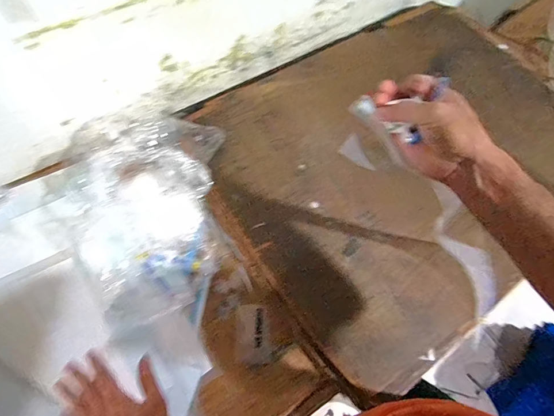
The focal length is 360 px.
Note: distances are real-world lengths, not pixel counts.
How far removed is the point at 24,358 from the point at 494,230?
665 millimetres

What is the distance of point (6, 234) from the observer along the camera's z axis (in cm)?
60.4

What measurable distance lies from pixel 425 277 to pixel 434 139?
332 mm

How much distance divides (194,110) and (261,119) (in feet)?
0.486

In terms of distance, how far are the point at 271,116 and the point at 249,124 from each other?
5.0 cm

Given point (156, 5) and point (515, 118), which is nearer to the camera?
point (156, 5)

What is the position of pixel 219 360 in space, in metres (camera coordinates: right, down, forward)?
(-0.094, 0.247, 0.577)

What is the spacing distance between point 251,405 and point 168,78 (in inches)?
23.53

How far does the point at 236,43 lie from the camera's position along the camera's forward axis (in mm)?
738

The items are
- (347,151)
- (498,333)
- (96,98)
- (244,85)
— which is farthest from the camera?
(498,333)

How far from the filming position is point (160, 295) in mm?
594

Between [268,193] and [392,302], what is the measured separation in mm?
291

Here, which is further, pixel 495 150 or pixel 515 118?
pixel 515 118

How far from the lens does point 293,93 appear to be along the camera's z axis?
78.0 cm

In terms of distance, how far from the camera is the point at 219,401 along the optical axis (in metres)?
0.551

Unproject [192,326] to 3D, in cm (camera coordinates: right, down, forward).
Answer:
(-14.1, 19.7, 59.1)

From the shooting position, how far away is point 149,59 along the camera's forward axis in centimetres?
63.3

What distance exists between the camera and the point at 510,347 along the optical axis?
136.8 cm

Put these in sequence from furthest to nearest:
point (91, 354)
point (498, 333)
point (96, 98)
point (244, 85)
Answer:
point (498, 333)
point (244, 85)
point (96, 98)
point (91, 354)

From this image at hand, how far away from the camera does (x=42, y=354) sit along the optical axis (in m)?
0.541

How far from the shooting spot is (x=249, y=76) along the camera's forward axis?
2.752ft

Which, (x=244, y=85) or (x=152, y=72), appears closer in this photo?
(x=152, y=72)

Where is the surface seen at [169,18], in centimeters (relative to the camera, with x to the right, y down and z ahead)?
(-17.8, -31.4, 58.8)
